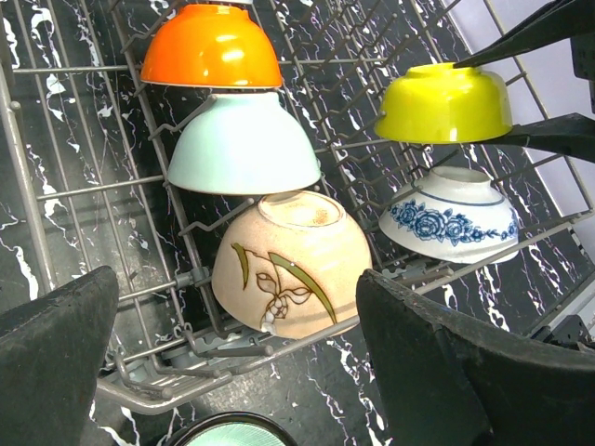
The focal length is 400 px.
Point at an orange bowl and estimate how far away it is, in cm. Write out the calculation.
Location: (212, 50)
Opposite edges: (151, 43), (273, 48)
Size in pixels = √((273 − 151)² + (48 − 43)²) = 122 px
True size ≈ 9.5 cm
Depth = focal length × true size ÷ size in pixels = 400 × 9.5 ÷ 122 = 31.1 cm
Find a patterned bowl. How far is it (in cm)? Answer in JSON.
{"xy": [453, 220], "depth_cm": 31.9}
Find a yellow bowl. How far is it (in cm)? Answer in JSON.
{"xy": [444, 106], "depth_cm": 30.7}
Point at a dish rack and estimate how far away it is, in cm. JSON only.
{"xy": [337, 48], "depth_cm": 52.6}
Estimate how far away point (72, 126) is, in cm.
35.4
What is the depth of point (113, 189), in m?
0.320
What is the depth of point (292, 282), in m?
0.239
